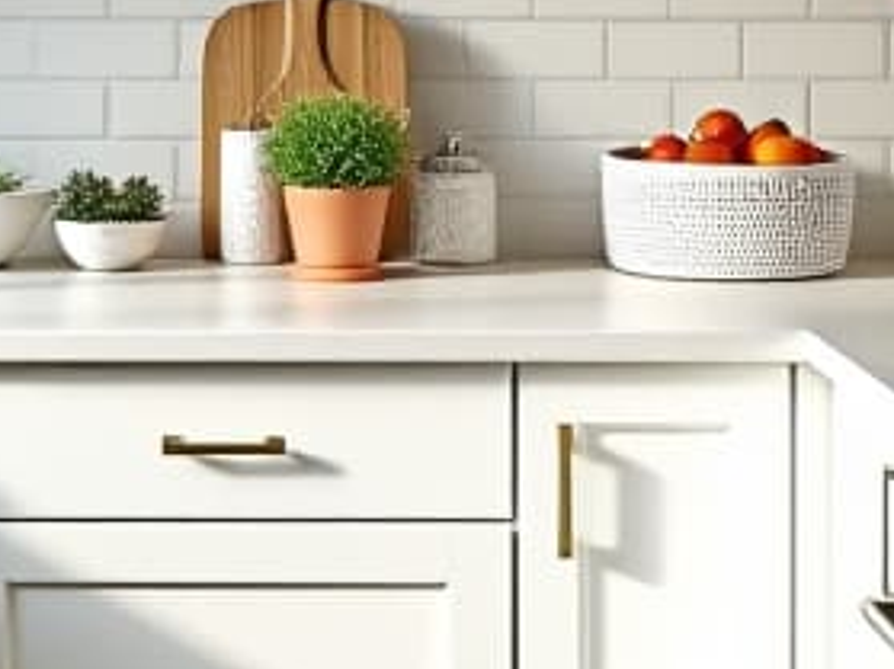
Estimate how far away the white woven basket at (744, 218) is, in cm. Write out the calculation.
Opposite edges: (600, 216), (853, 226)
Physical size ≈ 27.8 cm
Apparent size = √((853 - 600)² + (226 - 216)²) = 253 px
Focal length ≈ 3020 px
Depth = focal length · physical size / apparent size = 3020 · 27.8 / 253 = 331.8 cm
